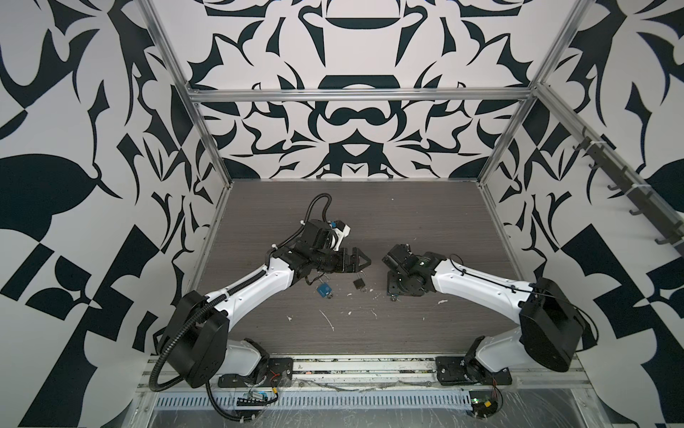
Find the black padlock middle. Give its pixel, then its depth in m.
(359, 283), 0.926 m
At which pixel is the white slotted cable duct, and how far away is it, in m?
(285, 400), 0.718 m
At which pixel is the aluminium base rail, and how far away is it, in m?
(310, 372), 0.767 m
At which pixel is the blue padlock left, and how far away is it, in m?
(324, 289), 0.903 m
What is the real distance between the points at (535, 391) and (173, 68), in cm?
142.7
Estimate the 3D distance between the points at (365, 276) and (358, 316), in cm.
14.0
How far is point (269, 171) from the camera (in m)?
1.250
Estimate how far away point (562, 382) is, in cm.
74.8
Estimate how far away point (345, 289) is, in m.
0.919
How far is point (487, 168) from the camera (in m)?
1.215
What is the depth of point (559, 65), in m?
0.856
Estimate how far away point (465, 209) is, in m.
1.174
